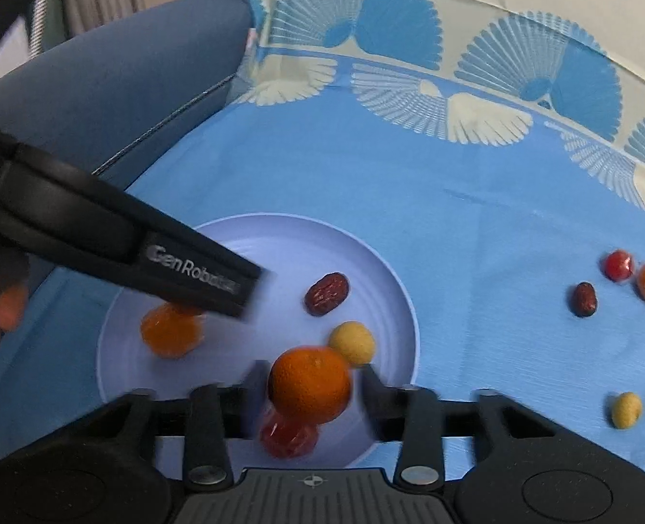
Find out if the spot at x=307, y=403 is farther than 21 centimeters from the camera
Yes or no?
no
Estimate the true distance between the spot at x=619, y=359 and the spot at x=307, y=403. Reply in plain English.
The straight-line distance between the spot at x=619, y=359 and the spot at x=307, y=403 is 25.9 centimeters.
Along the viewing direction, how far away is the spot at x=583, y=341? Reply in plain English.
Looking through the camera, the spot at x=583, y=341 is about 21.8 centimeters away.
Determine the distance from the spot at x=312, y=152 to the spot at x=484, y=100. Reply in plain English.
The distance of the spot at x=312, y=152 from the spot at x=484, y=100 is about 28.2 centimeters.
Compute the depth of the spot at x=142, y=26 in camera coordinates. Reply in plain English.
The spot at x=142, y=26 lies at roughly 33.3 centimeters from the camera.
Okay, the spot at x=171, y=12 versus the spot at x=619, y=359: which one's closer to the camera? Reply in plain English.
Comparing the spot at x=171, y=12 with the spot at x=619, y=359, the nearer to the camera is the spot at x=619, y=359.
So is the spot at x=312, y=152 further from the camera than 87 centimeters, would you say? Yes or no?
no
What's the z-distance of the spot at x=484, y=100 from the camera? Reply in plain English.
Relative to the camera, the spot at x=484, y=100 sits at a depth of 45.0 centimeters.
